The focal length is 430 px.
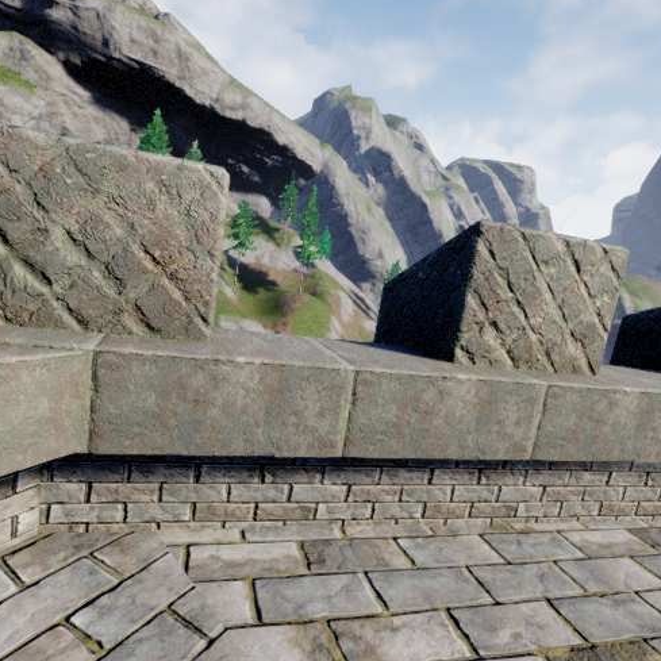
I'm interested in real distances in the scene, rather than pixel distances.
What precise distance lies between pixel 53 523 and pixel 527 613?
98.9 inches

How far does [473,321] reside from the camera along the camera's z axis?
121 inches

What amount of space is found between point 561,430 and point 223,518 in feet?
7.45

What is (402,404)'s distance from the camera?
2570mm

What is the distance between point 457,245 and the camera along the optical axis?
3128 millimetres

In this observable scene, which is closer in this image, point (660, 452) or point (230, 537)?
point (230, 537)

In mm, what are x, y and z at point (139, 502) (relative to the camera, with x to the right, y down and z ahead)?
(-1059, 953, 2297)

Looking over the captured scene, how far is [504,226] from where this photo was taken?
119 inches

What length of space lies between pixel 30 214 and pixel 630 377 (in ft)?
14.4

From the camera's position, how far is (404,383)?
2.55 meters

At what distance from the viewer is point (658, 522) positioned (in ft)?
11.8

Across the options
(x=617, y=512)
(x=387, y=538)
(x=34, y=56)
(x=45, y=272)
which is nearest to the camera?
(x=45, y=272)

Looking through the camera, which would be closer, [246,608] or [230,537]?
[246,608]

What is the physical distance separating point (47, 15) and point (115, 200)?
78045mm

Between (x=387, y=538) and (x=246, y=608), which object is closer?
(x=246, y=608)

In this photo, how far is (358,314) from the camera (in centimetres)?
7659

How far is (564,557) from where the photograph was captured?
283 centimetres

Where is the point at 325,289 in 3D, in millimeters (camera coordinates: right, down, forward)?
(-1179, -6805, 74046)

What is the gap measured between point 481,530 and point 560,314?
1.64 m

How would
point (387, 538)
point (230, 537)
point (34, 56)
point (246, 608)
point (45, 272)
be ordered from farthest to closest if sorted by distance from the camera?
point (34, 56) → point (387, 538) → point (230, 537) → point (45, 272) → point (246, 608)

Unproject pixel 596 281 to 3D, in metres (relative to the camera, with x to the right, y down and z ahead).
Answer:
(1.94, -0.35, 3.36)

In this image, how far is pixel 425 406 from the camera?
2625 millimetres

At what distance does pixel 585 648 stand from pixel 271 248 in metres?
79.3
